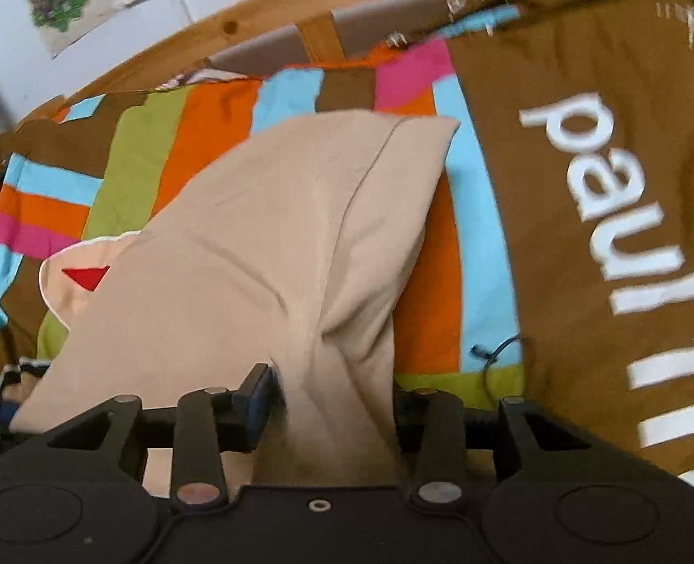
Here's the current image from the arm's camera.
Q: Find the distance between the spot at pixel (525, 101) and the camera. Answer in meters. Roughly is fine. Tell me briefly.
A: 0.28 m or so.
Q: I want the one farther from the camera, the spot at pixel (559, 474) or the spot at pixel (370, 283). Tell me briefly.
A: The spot at pixel (370, 283) is farther.
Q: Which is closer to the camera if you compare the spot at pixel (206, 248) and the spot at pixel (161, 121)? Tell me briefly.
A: The spot at pixel (206, 248) is closest.
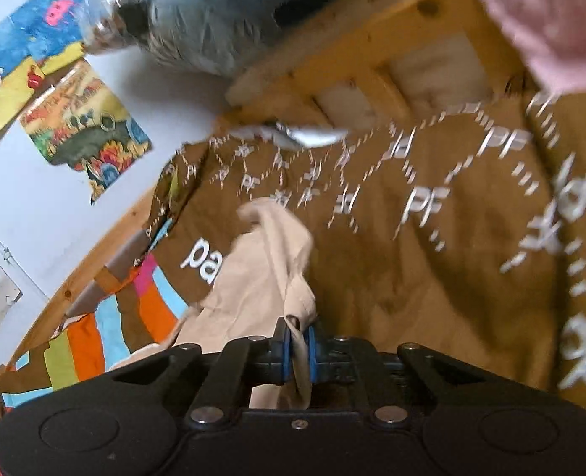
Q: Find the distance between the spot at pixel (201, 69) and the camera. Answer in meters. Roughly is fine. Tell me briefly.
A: 0.60 m or so.
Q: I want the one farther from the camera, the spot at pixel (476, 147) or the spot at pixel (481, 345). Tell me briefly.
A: The spot at pixel (476, 147) is farther.
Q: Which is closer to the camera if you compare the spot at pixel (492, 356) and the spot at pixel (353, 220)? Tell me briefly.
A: The spot at pixel (492, 356) is closest.
